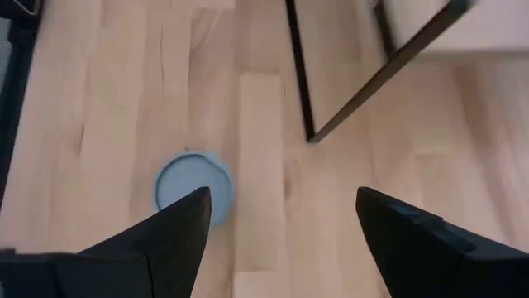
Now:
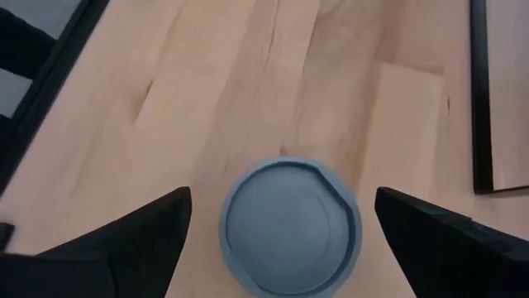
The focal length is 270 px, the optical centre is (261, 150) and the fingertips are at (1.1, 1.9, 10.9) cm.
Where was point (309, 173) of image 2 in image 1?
[200, 159]
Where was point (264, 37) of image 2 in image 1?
[157, 73]
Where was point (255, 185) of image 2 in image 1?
[170, 173]
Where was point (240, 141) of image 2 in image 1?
[157, 148]
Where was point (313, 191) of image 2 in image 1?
[205, 168]
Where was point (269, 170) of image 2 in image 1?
[176, 162]
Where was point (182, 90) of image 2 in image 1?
[107, 126]
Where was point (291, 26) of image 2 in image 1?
[174, 61]
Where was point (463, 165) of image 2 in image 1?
[298, 128]
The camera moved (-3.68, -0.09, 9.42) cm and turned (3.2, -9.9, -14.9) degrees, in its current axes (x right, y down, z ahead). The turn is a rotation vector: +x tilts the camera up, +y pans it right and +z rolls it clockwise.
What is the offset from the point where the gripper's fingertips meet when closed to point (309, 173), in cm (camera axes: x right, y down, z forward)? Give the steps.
In image 1: (200, 159)
Lens distortion: small
With the camera's turn undone = (200, 159) rotated by (-3.2, 9.9, 14.9) degrees = (245, 164)
Shift in x = 245 - 309 = -64 px
Pixels from centre = 245 - 261 = -16 px
Depth = (focal length * move right - pixels from centre * move ahead) / shift = (270 * (-3.68) - (-16) * 9.42) / (-64) = (-993.6 - (-150.72)) / (-64) = -842.88 / (-64) = 13.2 cm
Right of the camera = (x - centre x) * depth / focal length = (309 - 261) * 13.2 / 270 = 2.3 cm
Down from the camera = (y - centre y) * depth / focal length = (173 - 150) * 13.2 / 270 = 1.1 cm
From the fingertips = (right, down, depth) - fingertips = (2.3, 1.1, 13.2) - (1.1, 1.9, 10.9) = (1.2, -0.8, 2.3) cm
If I closed now, would that point be between the fingertips? no
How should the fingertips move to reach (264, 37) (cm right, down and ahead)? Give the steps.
In image 1: (157, 73)
Lens distortion: small
With the camera's turn undone = (157, 73) rotated by (-3.2, 9.9, 14.9) degrees = (228, 75)
Shift in y = 75 - 37 = 38 px
Pixels from centre = 75 - 150 = -75 px
Depth = (focal length * move down - pixels from centre * move ahead) / shift = (270 * (-0.09) - (-75) * 9.42) / 38 = (-24.3 - (-706.5)) / 38 = 682.2 / 38 = 18.0 cm
Right of the camera = (x - centre x) * depth / focal length = (264 - 261) * 18.0 / 270 = 0.2 cm
Down from the camera = (y - centre y) * depth / focal length = (37 - 150) * 18.0 / 270 = -7.5 cm
From the fingertips = (right, down, depth) - fingertips = (0.2, -7.5, 18.0) - (1.1, 1.9, 10.9) = (-0.9, -9.4, 7.1) cm
If I closed now, would that point be between the fingertips? no
